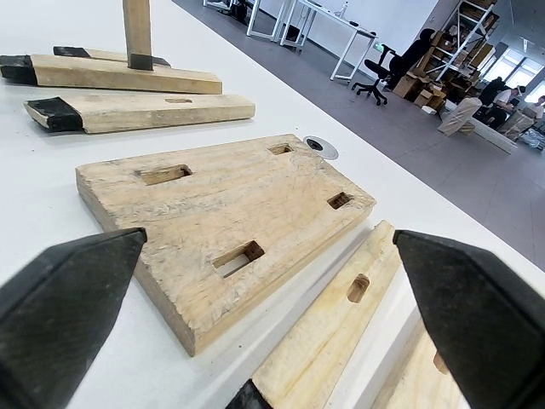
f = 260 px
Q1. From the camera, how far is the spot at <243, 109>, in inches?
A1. 13.8 inches

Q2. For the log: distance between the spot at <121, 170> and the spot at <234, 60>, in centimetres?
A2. 45.2 centimetres

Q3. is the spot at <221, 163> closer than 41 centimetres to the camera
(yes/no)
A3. yes

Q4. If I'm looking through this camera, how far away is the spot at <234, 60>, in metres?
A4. 0.527 metres

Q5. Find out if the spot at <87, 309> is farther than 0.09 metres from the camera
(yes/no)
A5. no

